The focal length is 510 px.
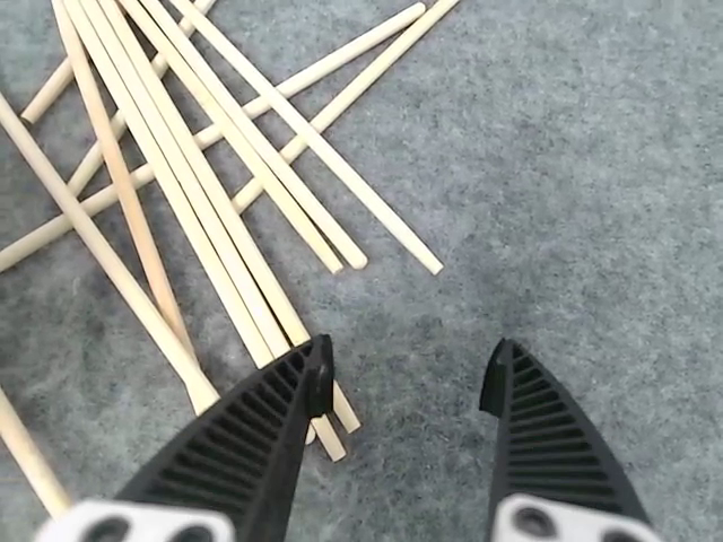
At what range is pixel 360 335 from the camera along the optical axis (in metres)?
0.164

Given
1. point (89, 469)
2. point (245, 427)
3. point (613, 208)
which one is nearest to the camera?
point (245, 427)

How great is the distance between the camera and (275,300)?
16.1 centimetres

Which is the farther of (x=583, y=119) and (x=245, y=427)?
(x=583, y=119)

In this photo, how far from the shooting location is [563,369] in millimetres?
165

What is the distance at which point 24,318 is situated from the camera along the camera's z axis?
0.159 metres

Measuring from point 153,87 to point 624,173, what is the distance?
0.567 ft

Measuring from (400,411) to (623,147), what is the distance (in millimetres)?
130

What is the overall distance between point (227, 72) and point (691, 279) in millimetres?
183

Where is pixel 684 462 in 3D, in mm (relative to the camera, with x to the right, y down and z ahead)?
(97, 58, 158)

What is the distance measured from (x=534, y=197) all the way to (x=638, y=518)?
12.7 cm

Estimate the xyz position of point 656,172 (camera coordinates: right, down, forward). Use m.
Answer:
(0.107, -0.038, 0.191)

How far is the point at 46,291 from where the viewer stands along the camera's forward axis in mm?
162

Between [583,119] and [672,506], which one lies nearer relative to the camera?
[672,506]

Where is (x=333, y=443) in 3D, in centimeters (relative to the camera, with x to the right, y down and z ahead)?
(-1.0, 4.8, 14.6)

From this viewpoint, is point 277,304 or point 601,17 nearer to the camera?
point 277,304

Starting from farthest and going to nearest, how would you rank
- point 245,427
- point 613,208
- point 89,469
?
point 613,208, point 89,469, point 245,427

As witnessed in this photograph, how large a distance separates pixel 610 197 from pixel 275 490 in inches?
6.15

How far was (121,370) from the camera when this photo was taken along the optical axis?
15.6 centimetres

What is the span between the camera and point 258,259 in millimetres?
164

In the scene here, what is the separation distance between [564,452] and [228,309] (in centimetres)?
10.5

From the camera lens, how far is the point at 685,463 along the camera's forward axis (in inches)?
6.22

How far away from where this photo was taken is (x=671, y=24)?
21.4cm
